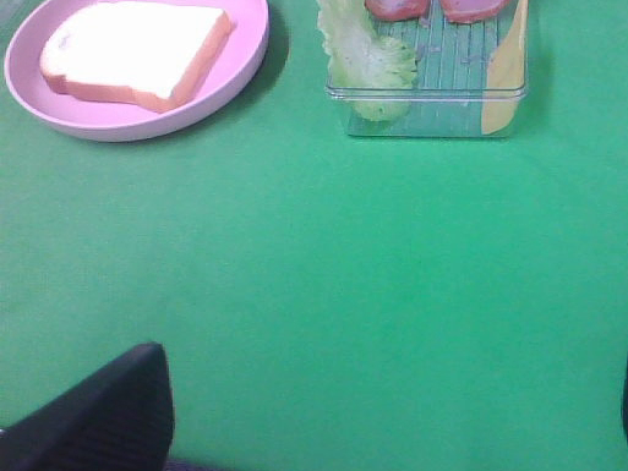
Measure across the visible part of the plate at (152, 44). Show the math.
True size ≈ 19.5 cm
Edge pixels: (9, 86), (268, 12)
Size in the image = √((268 − 9)² + (86 − 12)²) = 269 px
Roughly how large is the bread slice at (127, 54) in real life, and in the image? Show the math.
True size ≈ 13.0 cm
Edge pixels: (44, 47), (214, 62)
Size in the image = √((214 − 44)² + (62 − 47)²) = 171 px
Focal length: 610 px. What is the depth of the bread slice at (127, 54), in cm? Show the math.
Distance from the camera = focal length × true size ÷ size in the image = 610 × 13.0 ÷ 171 = 46.4 cm
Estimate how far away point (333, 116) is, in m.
0.446
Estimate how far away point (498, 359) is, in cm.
33.2
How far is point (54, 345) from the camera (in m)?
0.367
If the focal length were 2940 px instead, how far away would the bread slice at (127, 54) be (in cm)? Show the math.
Distance from the camera = focal length × true size ÷ size in the image = 2940 × 13.0 ÷ 171 = 223.5 cm
